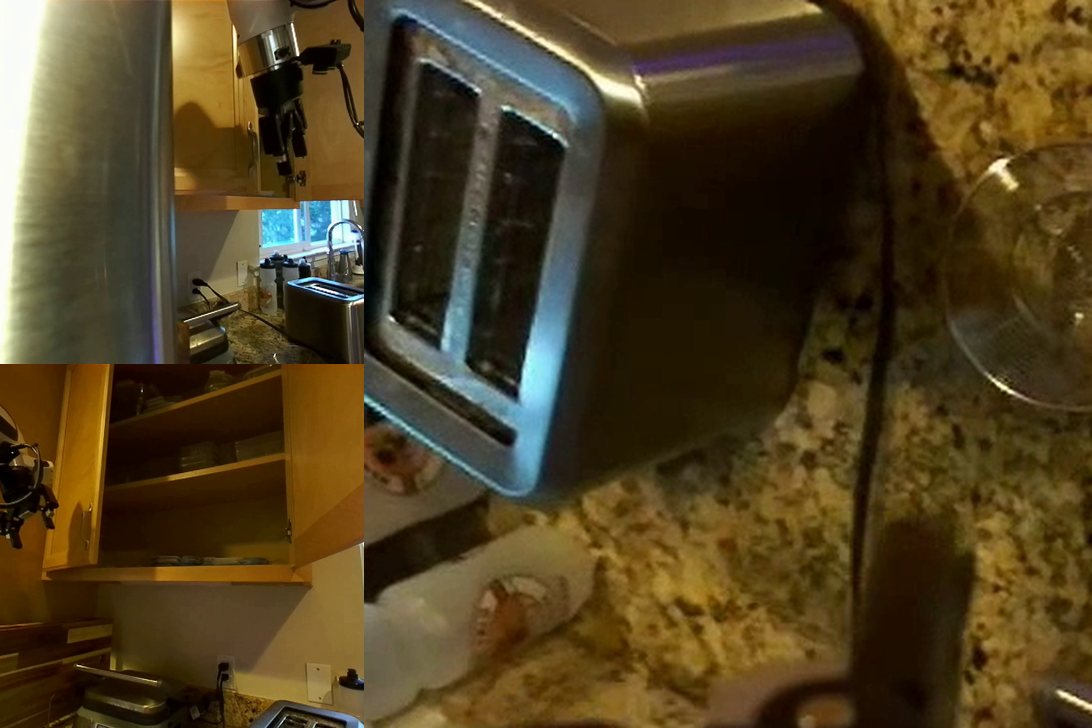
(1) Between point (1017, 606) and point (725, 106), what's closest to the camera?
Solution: point (725, 106)
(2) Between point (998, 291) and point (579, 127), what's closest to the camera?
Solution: point (579, 127)
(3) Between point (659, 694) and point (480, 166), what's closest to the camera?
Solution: point (480, 166)
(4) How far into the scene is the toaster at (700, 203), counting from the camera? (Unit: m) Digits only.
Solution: 0.759
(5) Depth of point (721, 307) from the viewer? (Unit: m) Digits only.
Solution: 0.822
